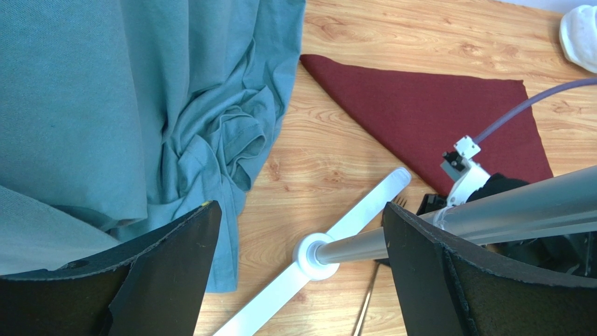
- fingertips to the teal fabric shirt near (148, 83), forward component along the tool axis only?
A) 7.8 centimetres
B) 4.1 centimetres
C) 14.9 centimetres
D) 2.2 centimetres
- C
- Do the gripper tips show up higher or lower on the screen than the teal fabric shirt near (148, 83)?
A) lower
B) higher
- A
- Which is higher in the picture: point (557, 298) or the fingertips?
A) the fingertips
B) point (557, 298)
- A
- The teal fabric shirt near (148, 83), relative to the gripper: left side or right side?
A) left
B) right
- A
